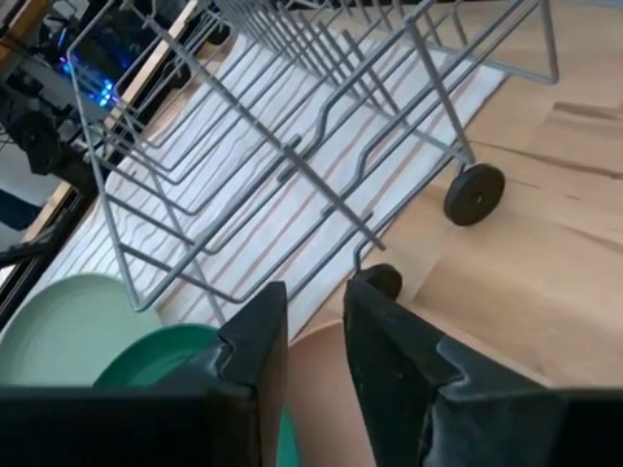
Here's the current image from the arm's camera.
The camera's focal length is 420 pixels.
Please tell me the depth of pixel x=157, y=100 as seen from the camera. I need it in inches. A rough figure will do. Pixel x=157, y=100 sits about 28 inches away.
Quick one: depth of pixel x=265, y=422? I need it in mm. 71 millimetres from the camera.
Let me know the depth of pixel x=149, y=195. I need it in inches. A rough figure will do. The depth is 23 inches.
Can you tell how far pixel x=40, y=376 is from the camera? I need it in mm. Roughly 407 millimetres.
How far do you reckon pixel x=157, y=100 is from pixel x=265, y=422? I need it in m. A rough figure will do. Somewhere around 0.74 metres.
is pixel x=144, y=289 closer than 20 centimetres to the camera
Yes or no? no
